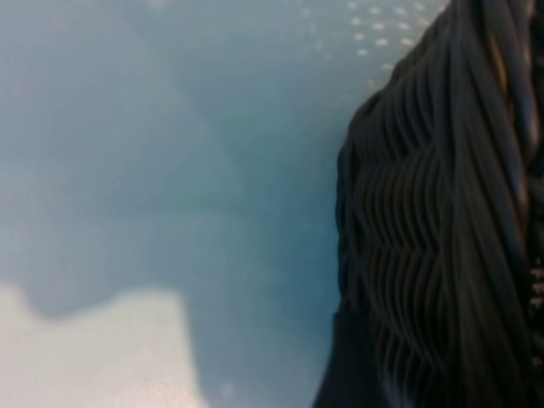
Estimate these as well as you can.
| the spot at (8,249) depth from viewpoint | 96mm. |
